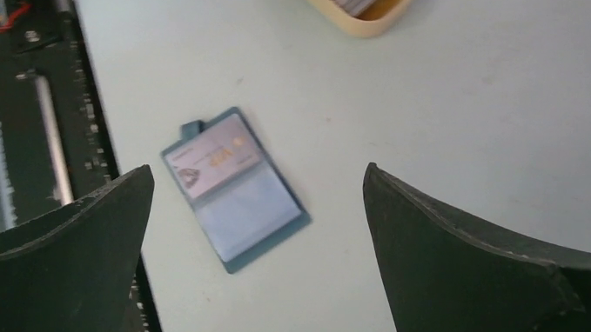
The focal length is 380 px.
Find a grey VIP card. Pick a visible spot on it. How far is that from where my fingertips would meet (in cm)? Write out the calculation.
Where the fingertips would meet: pixel (256, 175), depth ≈ 14.9 cm
Grey VIP card: pixel (223, 152), depth ≈ 41.6 cm
Ahead = object depth − fingertip depth = 41.6 − 14.9 = 26.7 cm
Right of the fingertips ≈ -4.0 cm
Down from the fingertips ≈ 0.5 cm
Total distance = √(ahead² + right² + down²) = √(26.7² + (-4.0)² + 0.5²) = 27.0 cm
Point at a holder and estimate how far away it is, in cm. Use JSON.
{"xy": [369, 24], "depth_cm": 41.6}
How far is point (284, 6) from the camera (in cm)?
47.3
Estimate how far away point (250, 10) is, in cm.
47.7
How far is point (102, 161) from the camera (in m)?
0.441
